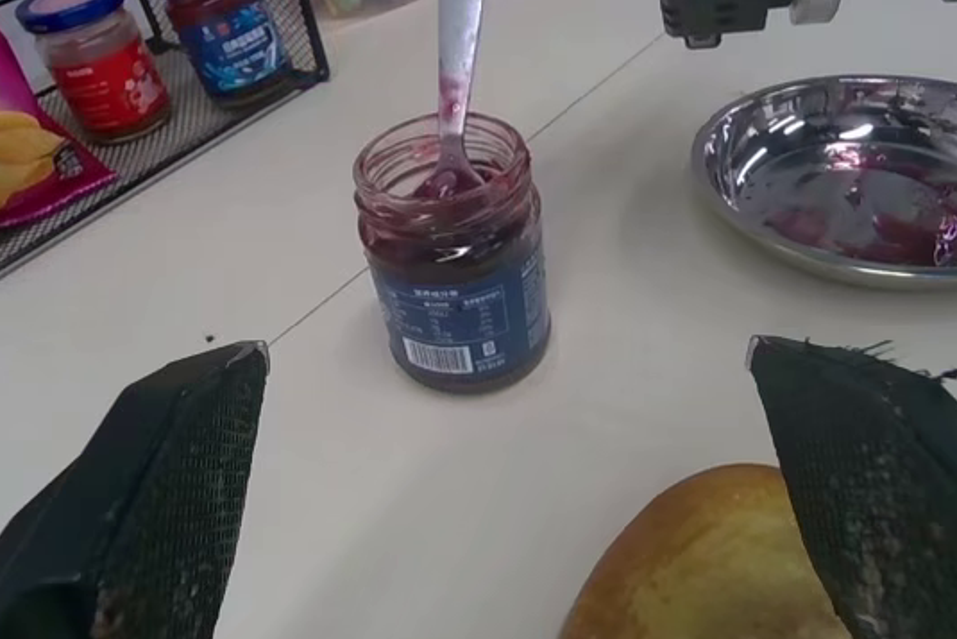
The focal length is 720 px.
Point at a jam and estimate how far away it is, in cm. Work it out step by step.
Pixel: (455, 260)
Endpoints: (368, 261), (541, 247)
Size in the image = √((541 − 368)² + (261 − 247)²) = 174 px
True size ≈ 5.3 cm
Distance from the camera = focal length × true size ÷ size in the image = 720 × 5.3 ÷ 174 = 21.9 cm
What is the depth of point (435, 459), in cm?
22.8
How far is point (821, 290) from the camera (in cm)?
25.5
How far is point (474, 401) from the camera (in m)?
0.243
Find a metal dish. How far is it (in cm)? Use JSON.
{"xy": [884, 181], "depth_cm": 28.4}
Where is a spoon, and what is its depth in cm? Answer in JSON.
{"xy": [455, 176], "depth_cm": 21.1}
